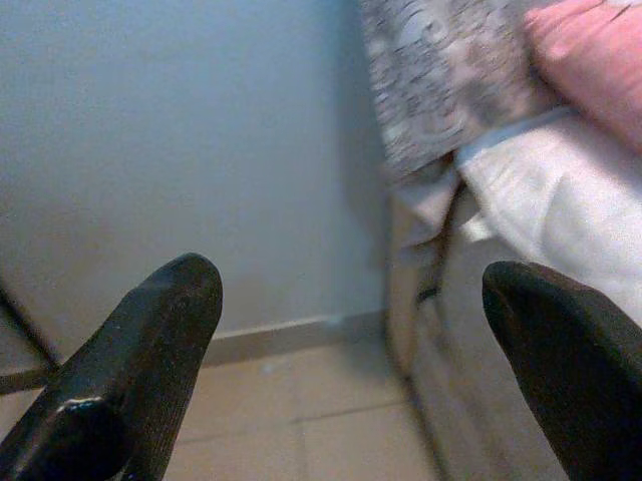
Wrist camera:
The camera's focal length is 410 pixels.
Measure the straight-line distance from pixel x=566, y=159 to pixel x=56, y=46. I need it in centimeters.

62.1 centimetres

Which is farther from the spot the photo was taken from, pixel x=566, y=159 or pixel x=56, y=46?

Pixel x=56, y=46

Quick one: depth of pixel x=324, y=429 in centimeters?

80.0 centimetres

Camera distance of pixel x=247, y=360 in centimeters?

90.8 centimetres

